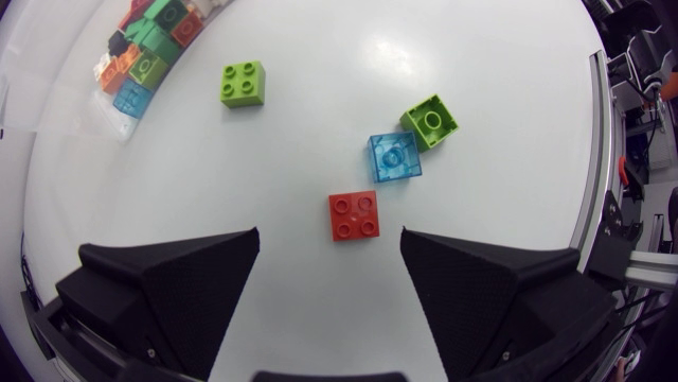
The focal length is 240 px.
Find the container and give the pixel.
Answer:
(118, 106)

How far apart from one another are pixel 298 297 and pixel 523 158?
240 mm

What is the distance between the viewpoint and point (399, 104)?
0.182m

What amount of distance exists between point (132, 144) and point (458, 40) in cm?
34.5

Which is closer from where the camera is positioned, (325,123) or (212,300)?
(212,300)

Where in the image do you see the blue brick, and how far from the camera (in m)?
(394, 158), 0.161 m

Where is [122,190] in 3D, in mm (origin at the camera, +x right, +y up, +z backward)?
(-216, -18, -182)

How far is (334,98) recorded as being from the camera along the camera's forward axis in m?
0.183

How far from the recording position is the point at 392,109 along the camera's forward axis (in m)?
0.182

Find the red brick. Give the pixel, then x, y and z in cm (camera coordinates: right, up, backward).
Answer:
[355,215], at (1.7, -2.8, -15.7)

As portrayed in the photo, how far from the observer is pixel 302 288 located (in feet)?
0.561

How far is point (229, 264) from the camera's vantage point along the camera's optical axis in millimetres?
79

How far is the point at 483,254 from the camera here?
55 millimetres

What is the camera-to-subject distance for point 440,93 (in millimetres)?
182

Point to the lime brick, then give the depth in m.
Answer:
(245,83), 0.165 m

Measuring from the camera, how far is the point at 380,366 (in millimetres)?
162

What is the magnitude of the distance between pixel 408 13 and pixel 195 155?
0.786ft

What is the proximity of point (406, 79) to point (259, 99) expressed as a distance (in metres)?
0.121

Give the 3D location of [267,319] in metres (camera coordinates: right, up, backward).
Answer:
(-0.051, -0.122, -0.169)

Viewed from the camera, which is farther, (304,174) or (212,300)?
(304,174)
